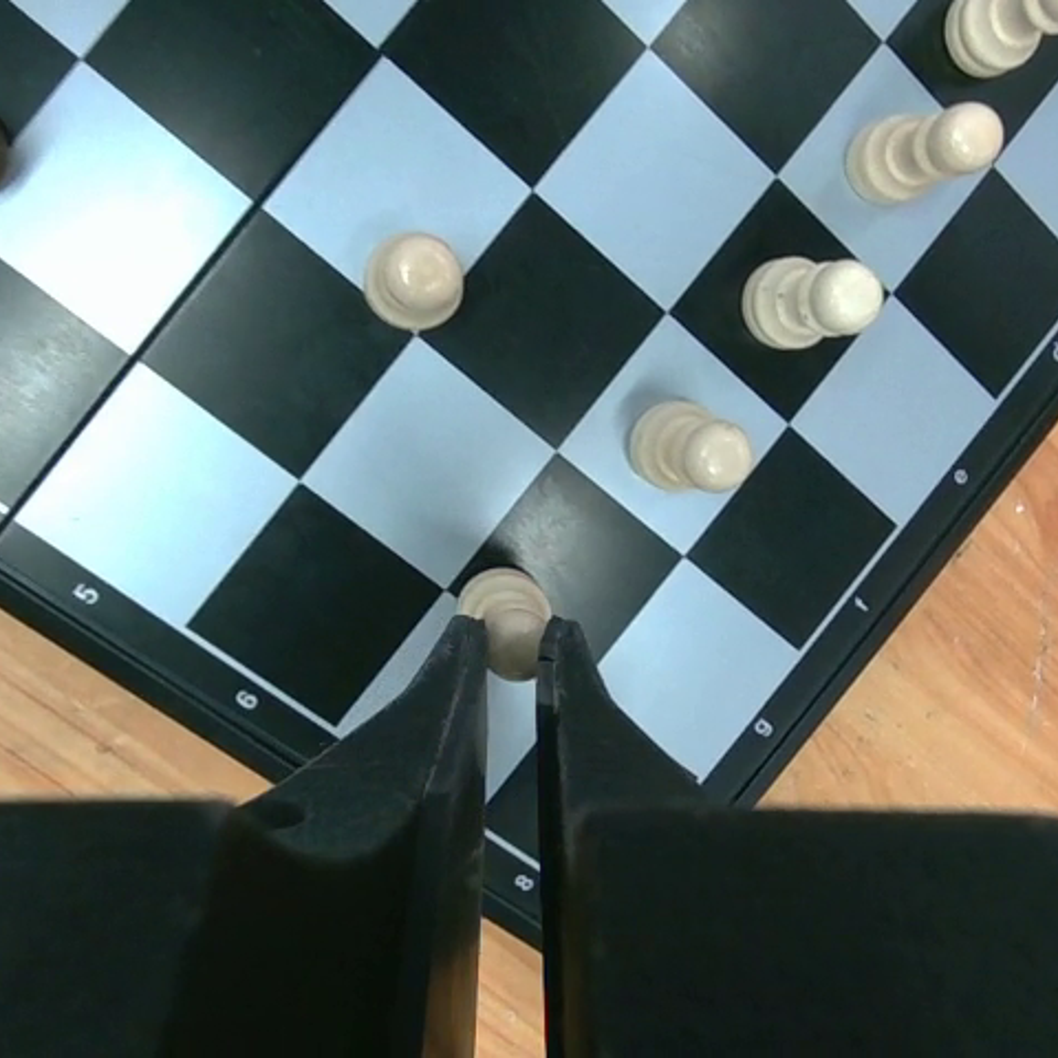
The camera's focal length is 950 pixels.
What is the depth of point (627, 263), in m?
0.166
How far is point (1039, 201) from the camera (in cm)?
18.1
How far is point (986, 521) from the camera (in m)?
0.210
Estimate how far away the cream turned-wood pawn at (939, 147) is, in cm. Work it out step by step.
True span ≈ 2.7 cm
Edges: (850, 173), (1004, 129)
Span in the image = √((1004 − 850)² + (173 − 129)²) = 160 px
Distance from the camera = focal length × true span ÷ span in the image = 950 × 2.7 ÷ 160 = 16.0 cm
